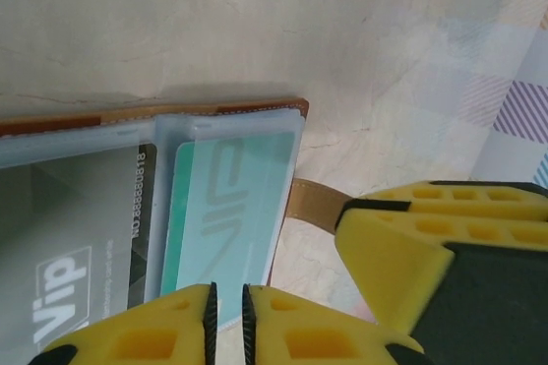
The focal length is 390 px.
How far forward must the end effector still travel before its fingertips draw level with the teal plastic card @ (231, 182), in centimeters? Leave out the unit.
5.2
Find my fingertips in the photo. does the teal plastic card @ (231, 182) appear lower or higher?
higher
